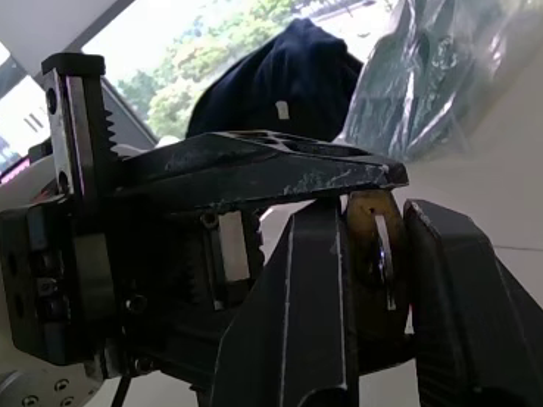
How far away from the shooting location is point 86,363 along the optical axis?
14.6 centimetres

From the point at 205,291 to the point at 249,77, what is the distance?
88.0 centimetres

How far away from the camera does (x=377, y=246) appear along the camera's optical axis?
0.089 m

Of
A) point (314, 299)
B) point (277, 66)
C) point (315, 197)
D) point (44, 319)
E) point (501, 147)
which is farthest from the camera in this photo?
point (277, 66)

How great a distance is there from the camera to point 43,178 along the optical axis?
16.4cm

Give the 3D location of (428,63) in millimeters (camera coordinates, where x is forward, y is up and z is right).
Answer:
(499, 124, 139)

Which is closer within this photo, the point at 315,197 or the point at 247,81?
the point at 315,197

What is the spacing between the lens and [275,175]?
102 mm

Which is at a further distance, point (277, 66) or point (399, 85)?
point (277, 66)

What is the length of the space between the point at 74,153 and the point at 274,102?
847mm

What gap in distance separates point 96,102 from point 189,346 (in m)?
0.067

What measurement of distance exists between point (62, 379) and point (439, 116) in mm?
377

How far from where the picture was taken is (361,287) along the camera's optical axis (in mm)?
89

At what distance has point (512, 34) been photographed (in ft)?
1.662

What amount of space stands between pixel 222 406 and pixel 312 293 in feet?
0.054

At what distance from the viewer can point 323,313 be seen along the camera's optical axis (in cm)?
6.6

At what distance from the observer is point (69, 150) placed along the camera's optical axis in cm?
14.4

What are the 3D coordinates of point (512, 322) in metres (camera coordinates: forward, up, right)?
(0.065, -0.014, 0.028)

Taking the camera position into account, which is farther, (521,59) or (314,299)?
(521,59)

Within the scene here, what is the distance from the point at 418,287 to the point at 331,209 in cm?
1.8

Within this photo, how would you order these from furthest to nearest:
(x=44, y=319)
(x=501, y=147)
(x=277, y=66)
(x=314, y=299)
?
(x=277, y=66)
(x=501, y=147)
(x=44, y=319)
(x=314, y=299)

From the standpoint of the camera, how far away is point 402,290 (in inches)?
3.46

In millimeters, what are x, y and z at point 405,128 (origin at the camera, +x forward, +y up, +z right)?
(506, 67, 119)
